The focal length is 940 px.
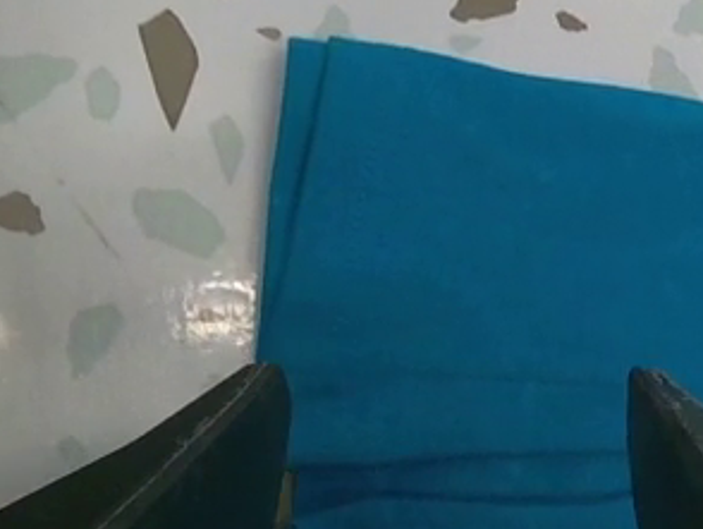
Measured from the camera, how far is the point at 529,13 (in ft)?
0.768

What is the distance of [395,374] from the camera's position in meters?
0.211

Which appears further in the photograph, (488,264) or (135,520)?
(488,264)

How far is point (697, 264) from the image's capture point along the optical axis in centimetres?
23.1

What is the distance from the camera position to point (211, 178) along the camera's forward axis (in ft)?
0.696

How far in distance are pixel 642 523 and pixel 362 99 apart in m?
0.120

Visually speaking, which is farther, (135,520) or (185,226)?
(185,226)

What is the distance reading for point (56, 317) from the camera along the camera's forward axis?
0.661 feet

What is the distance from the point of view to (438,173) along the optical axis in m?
0.219

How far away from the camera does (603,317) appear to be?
223mm

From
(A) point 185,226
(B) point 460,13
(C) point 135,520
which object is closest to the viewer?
(C) point 135,520

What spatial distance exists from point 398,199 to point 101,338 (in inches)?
2.75

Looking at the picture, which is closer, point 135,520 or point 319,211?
point 135,520

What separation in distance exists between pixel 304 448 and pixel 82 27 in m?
0.103

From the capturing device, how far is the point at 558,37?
23.5 centimetres

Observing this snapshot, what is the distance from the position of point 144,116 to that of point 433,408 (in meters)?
0.090

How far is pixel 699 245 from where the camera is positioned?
232 mm

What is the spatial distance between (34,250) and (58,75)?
0.124 feet

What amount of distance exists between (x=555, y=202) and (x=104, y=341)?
107mm

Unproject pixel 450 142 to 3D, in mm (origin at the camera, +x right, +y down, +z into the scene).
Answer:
(24, -29, 220)

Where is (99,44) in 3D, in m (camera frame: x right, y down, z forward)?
(-0.054, -0.048, 0.212)

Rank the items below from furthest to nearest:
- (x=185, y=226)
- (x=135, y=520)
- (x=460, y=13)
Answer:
(x=460, y=13) → (x=185, y=226) → (x=135, y=520)

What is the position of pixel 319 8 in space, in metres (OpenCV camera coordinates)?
(-0.007, -0.061, 0.223)
